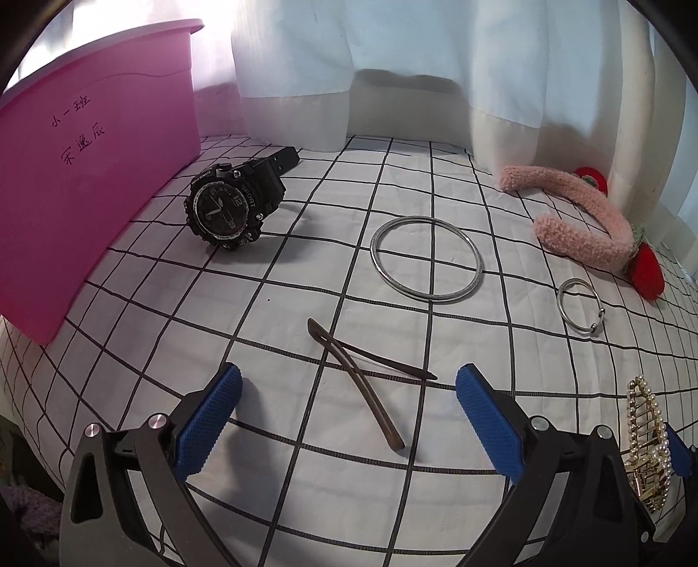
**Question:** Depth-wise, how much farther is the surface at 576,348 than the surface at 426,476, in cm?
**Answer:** Estimated 3.1cm.

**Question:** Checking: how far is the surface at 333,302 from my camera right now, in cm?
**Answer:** 14.0cm, roughly.

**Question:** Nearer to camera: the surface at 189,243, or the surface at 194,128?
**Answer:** Going with the surface at 189,243.

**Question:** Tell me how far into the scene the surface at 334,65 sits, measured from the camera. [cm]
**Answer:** I'd estimate 19.1cm.

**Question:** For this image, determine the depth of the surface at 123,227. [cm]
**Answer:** Roughly 18.4cm from the viewpoint.

